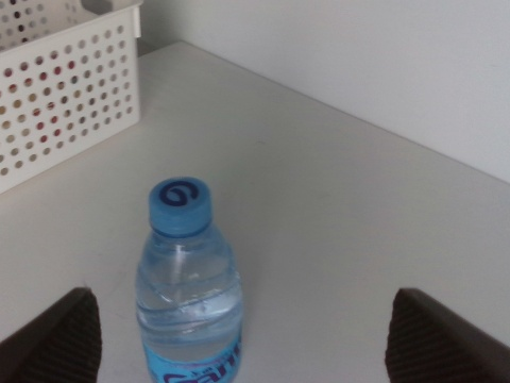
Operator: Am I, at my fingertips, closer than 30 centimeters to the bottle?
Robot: Yes
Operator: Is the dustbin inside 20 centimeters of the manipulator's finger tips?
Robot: No
